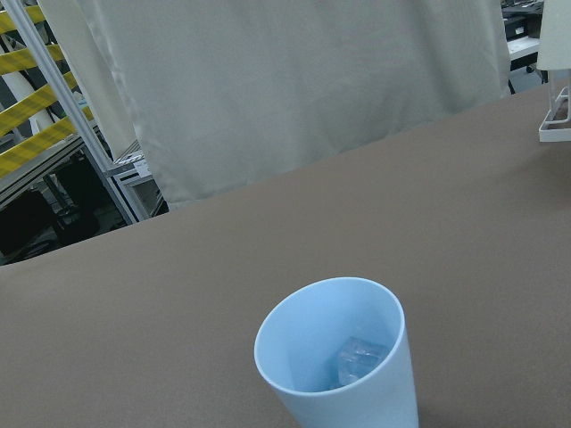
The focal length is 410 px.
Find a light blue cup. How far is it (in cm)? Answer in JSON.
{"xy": [300, 339], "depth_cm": 24.1}
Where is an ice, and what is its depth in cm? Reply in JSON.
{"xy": [361, 356], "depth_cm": 23.6}
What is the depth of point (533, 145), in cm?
45.1
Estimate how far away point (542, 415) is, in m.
0.213
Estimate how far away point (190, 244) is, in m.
0.532
